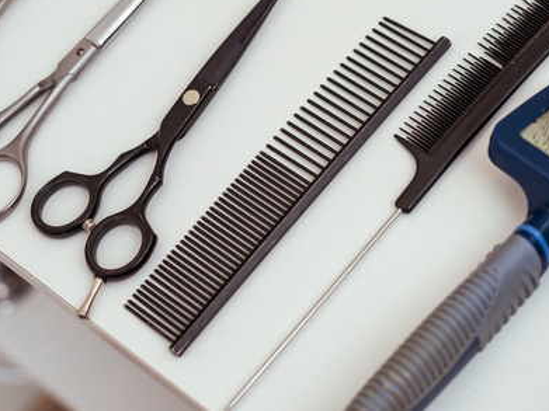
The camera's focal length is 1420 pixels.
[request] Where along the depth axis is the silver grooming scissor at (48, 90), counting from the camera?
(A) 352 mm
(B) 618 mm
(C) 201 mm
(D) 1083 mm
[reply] (B) 618 mm
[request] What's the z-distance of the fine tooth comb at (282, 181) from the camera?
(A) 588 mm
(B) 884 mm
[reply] (A) 588 mm
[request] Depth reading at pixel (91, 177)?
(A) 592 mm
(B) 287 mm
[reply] (A) 592 mm
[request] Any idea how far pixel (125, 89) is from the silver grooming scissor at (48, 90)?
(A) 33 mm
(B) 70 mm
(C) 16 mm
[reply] (A) 33 mm
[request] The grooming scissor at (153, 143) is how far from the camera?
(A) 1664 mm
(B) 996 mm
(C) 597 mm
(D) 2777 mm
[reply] (C) 597 mm
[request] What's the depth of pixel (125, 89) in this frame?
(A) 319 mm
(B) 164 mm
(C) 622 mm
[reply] (C) 622 mm
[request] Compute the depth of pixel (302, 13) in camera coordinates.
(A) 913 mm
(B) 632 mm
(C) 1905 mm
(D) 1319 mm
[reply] (B) 632 mm
